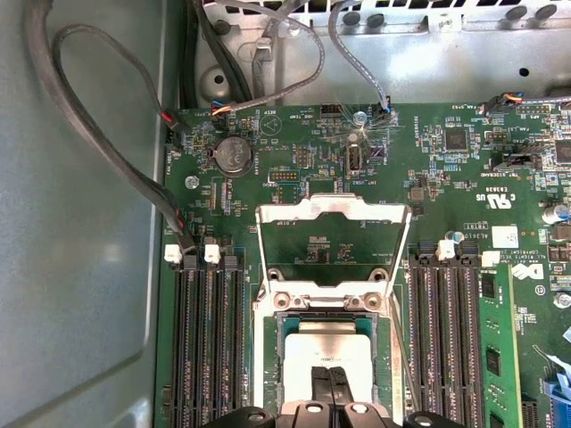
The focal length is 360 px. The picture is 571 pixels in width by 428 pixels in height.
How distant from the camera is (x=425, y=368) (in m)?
0.18

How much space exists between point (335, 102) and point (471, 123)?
77mm

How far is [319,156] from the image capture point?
197mm

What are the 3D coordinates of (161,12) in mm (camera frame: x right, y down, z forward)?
(-71, -118, 203)

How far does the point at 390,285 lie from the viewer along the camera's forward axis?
167mm

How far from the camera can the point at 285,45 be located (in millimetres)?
223

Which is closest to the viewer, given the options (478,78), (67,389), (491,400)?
(67,389)

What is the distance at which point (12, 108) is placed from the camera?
10.0 centimetres

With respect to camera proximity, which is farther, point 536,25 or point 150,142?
point 536,25

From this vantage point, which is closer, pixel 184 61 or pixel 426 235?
pixel 426 235

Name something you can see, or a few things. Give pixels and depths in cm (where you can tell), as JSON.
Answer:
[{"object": "silver frame cpu cover", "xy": [332, 211]}, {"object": "silvery-grey square cpu", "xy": [312, 342], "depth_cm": 17.6}]

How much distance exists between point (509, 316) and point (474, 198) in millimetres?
65

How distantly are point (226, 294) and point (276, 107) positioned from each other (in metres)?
0.11

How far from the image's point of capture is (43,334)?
0.11 m

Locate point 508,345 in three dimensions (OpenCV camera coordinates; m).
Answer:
(0.097, 0.055, 0.152)

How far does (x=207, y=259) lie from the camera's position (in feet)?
0.58

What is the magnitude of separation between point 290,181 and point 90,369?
0.414 feet

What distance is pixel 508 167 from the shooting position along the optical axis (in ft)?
0.61
